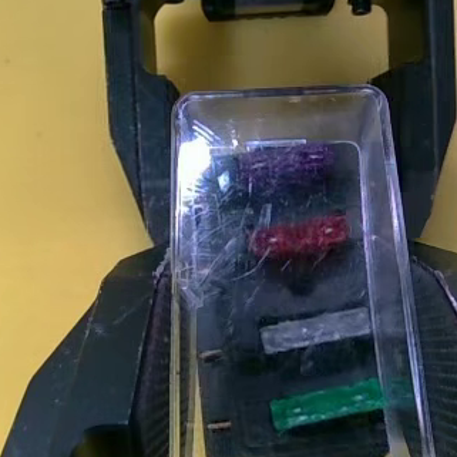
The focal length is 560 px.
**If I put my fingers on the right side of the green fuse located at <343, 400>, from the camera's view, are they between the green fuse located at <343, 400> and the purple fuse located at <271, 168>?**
no

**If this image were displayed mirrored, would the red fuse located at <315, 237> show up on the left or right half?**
left

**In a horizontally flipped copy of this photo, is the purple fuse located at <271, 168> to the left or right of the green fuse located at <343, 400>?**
right

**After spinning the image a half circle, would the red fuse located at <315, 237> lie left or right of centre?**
left

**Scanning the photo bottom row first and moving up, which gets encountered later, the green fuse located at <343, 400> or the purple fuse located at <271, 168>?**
the purple fuse

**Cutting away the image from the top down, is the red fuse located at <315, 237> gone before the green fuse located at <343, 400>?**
yes

